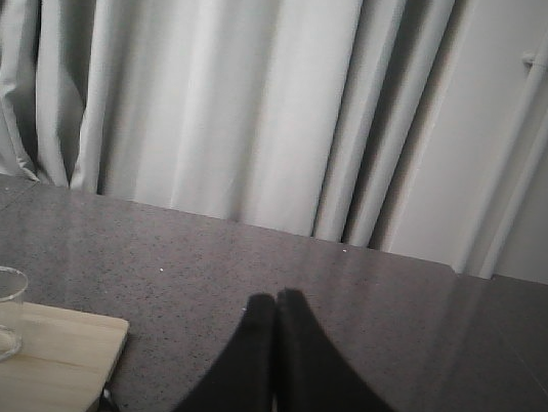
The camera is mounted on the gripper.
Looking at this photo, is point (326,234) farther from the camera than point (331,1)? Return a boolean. true
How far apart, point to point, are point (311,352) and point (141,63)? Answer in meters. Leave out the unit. 0.726
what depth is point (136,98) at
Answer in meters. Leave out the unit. 0.762
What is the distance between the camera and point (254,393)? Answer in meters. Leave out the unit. 0.076
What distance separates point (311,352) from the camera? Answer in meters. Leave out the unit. 0.088
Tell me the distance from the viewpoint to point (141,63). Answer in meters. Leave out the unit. 0.743
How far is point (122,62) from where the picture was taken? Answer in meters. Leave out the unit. 0.733
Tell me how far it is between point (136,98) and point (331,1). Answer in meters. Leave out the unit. 0.320
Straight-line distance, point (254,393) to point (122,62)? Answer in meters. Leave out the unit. 0.732
